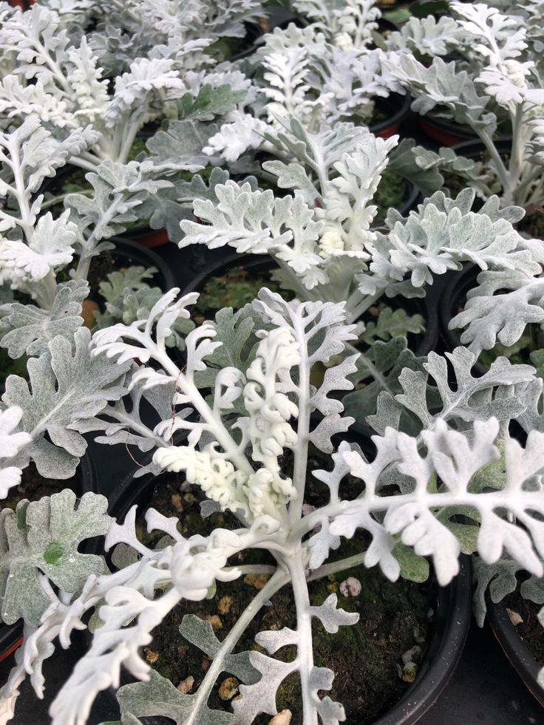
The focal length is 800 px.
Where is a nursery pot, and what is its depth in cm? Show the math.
Location: (269, 264)
Opposite edges: (209, 264), (437, 324)
Size in the image = sqrt((437 - 209)^2 + (324 - 264)^2) = 236 px
Actual size ≈ 10.2 cm
Distance = focal length * actual size / size in the image = 800 * 10.2 / 236 = 34.6 cm
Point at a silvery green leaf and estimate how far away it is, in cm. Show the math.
Location: (453, 395)
Opposite edges: (348, 408), (531, 378)
Size in the image = sqrt((531 - 348)^2 + (408 - 378)^2) = 185 px
Actual size ≈ 5.7 cm
Distance = focal length * actual size / size in the image = 800 * 5.7 / 185 = 24.6 cm
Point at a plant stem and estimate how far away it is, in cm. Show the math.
Location: (232, 641)
Opposite edges: (185, 724), (279, 570)
Size in the image = sqrt((279 - 185)^2 + (724 - 570)^2) = 180 px
Actual size ≈ 5.5 cm
Distance = focal length * actual size / size in the image = 800 * 5.5 / 180 = 24.4 cm
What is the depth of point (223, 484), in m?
0.229
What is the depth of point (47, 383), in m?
0.259
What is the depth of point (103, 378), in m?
0.255
